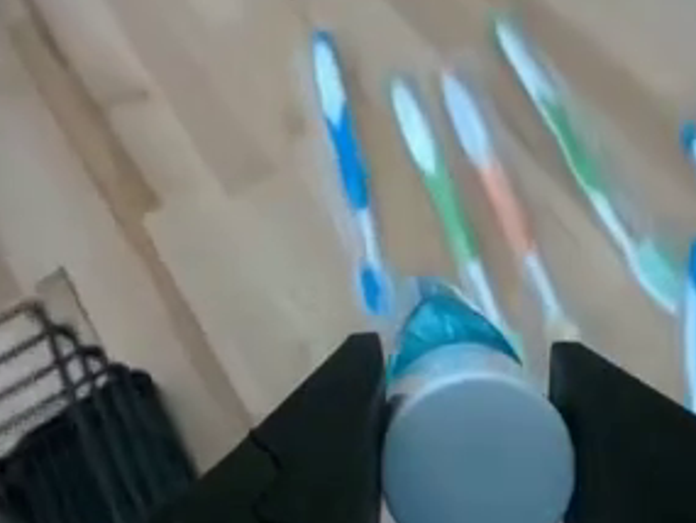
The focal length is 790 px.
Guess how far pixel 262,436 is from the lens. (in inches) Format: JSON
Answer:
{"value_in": 3.0}
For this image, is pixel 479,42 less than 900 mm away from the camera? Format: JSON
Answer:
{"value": true}
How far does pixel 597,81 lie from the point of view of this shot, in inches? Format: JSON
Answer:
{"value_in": 15.5}
